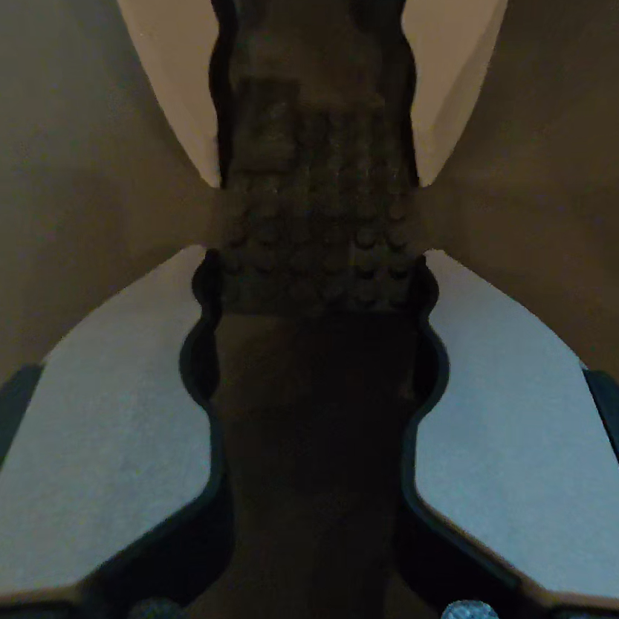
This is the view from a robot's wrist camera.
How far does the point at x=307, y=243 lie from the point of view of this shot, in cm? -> It's 15.3 centimeters away.
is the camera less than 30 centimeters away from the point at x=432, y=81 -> yes
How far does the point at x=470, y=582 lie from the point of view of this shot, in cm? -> Roughly 6.8 centimeters from the viewpoint.
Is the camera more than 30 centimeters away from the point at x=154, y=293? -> no
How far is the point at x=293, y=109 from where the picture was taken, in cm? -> Close to 16.6 centimeters.
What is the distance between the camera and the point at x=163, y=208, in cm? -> 17.1 centimeters from the camera.
